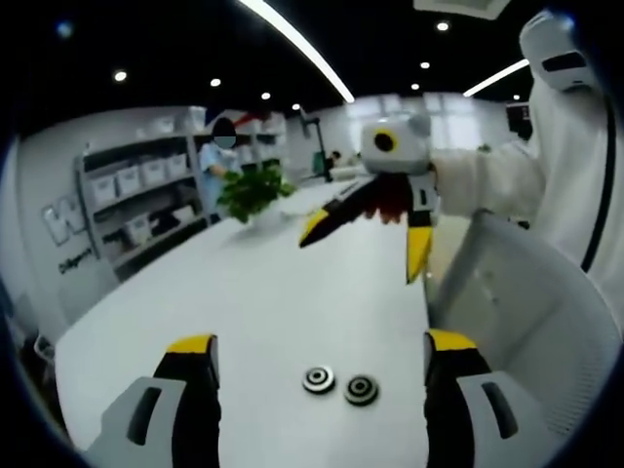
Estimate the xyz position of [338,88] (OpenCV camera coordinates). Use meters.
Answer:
(0.474, -3.343, 3.638)

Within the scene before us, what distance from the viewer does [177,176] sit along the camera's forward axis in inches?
72.94

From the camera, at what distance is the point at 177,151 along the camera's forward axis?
2094 millimetres

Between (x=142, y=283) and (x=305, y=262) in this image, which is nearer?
(x=305, y=262)

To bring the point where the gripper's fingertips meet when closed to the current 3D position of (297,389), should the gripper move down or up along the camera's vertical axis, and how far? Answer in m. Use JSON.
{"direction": "down", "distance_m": 0.143}

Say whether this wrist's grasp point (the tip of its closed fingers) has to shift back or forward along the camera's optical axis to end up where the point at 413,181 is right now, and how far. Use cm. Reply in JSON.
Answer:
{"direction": "forward", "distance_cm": 8.3}

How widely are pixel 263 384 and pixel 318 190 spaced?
1.558 metres

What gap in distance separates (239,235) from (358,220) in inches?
21.90

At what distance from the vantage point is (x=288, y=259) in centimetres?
61.1

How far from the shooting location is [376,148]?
0.204 m

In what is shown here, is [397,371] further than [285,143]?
No

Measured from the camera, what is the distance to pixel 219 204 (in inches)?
31.44

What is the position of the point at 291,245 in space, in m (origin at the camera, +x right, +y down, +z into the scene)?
(-0.089, 0.016, 0.707)

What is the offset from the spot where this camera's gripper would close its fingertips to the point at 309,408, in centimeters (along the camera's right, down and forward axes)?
(-1.3, 15.3, 8.3)

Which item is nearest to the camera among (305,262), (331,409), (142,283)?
(331,409)

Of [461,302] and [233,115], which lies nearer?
[461,302]

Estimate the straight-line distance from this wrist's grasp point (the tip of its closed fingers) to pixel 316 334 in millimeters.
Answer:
229

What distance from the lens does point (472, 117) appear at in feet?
10.497

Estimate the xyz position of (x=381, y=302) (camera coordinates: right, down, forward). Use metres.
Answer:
(0.121, 0.116, 0.363)

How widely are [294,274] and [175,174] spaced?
7.112 ft

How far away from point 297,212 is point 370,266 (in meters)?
0.715

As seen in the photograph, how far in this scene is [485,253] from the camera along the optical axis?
0.768 feet

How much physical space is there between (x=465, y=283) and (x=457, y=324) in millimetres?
67

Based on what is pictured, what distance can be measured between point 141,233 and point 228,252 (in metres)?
1.815

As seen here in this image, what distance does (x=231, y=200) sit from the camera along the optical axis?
80.5cm

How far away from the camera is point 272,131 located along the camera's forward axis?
4.009m

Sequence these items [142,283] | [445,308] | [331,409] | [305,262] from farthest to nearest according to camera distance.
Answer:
[142,283] → [305,262] → [445,308] → [331,409]
